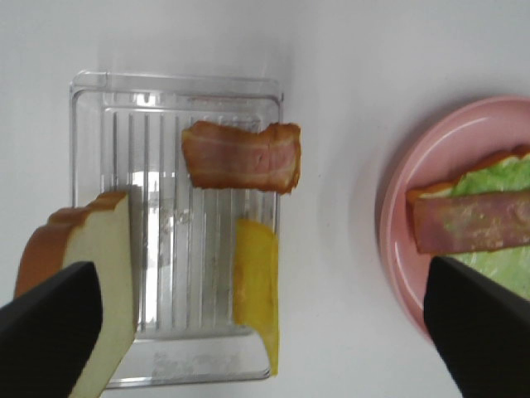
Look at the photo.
**Which way, right or left, should the tray @ 129,118 be pushed, as seen from the camera, to bring it to the middle of the picture?**
right

**If the photo were mistakenly rotated 180 degrees and then flipped top-to-bottom, which side of centre would the tray @ 129,118 be on, right or left?**
right

